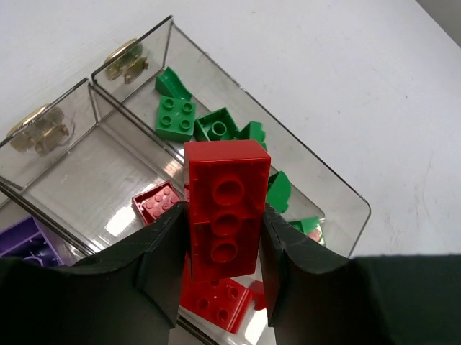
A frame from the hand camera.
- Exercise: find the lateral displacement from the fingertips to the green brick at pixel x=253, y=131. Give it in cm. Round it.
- For the fingers to line up with the green brick at pixel x=253, y=131, the hand should shift 2 centimetres right.
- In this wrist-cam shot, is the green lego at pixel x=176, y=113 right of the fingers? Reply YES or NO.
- NO
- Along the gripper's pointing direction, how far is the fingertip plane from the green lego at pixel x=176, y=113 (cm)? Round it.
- The approach-axis offset between the TCP and the green lego at pixel x=176, y=113 is 11 centimetres.
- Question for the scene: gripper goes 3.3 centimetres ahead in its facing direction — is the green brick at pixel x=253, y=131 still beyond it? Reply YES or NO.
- YES
